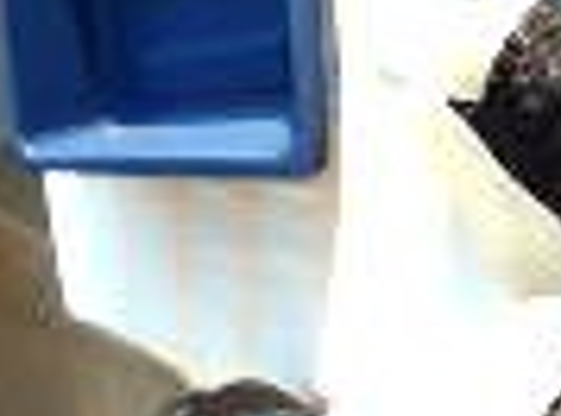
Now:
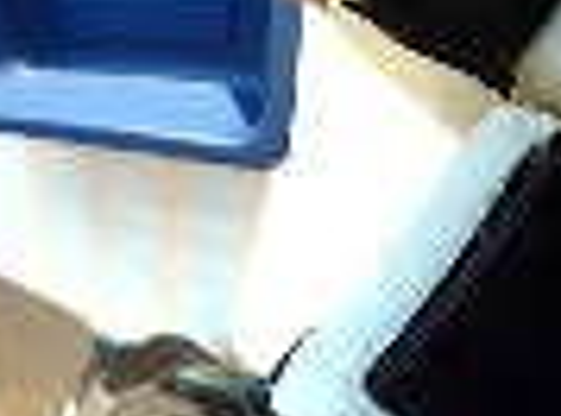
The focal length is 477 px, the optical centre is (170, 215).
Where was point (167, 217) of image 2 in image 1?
[247, 258]
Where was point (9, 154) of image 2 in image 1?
[100, 201]
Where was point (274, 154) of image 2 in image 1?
[315, 162]
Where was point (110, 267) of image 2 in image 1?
[198, 313]
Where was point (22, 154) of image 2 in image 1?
[111, 201]
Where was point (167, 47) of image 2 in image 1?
[234, 94]
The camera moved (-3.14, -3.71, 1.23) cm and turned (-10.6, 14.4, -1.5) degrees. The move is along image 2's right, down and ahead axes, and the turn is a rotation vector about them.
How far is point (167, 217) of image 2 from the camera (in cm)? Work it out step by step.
Match in image 1: (247, 258)
Lens distortion: small
With the camera's turn undone = (247, 258) rotated by (10.6, -14.4, 1.5) degrees = (126, 169)
Parallax in y = 169 - 217 = -48 px
Pixels from centre = 169 - 215 = -46 px
Depth = (focal length · move down - pixels from centre · move ahead) / parallax = (477 · (-3.71) - (-46) · 1.23) / (-48) = (-1769.67 - (-56.58)) / (-48) = -1713.09 / (-48) = 35.7 cm
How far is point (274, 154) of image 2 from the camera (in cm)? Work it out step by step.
Match in image 1: (315, 162)
Lens distortion: small
With the camera's turn undone = (315, 162) rotated by (10.6, -14.4, 1.5) degrees = (196, 76)
Parallax in x = 196 - 274 = -78 px
Pixels from centre = 196 - 170 = 26 px
Depth = (focal length · move right - pixels from centre · move ahead) / parallax = (477 · (-3.14) - 26 · 1.23) / (-78) = (-1497.78 - 31.98) / (-78) = -1529.76 / (-78) = 19.6 cm
